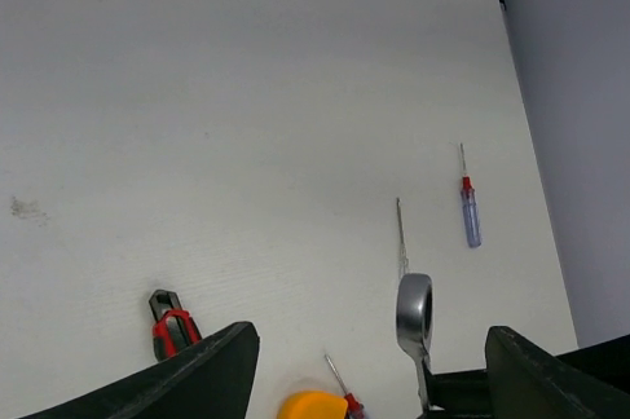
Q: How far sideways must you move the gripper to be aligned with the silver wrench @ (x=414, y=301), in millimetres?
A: right by 12mm
